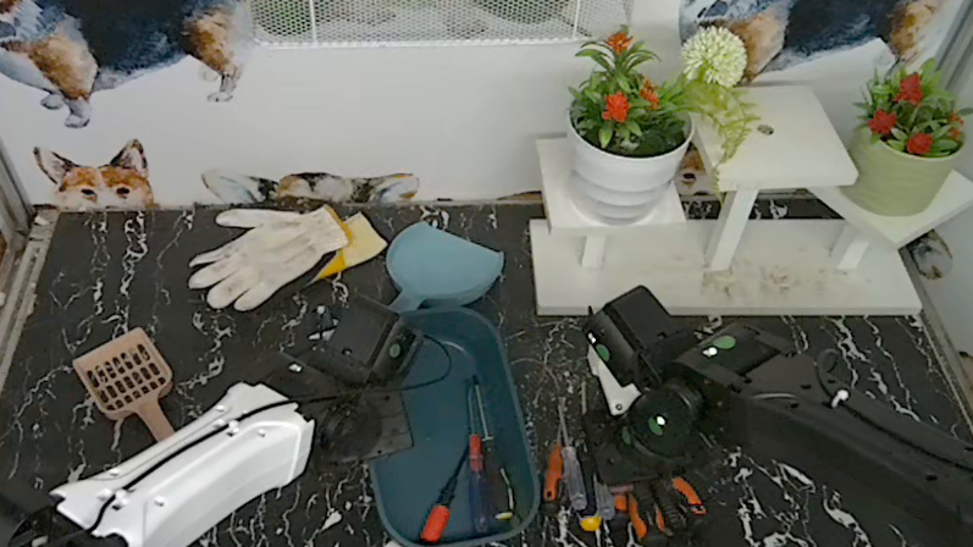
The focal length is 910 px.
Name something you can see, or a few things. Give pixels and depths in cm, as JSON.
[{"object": "yellow cloth", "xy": [361, 242], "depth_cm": 119.4}, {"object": "white work glove", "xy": [272, 249], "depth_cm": 116.6}, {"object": "white potted red flowers", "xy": [628, 130], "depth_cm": 89.1}, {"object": "blue plastic dustpan scoop", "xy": [426, 265], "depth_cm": 117.0}, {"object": "brown slotted scoop", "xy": [130, 375], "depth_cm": 106.8}, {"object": "green potted red flowers", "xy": [913, 128], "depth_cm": 93.4}]
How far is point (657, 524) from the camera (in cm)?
91.5
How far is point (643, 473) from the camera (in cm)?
79.1
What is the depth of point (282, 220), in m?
1.20
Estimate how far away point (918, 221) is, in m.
1.00
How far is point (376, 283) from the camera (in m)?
1.16
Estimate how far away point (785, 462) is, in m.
0.60
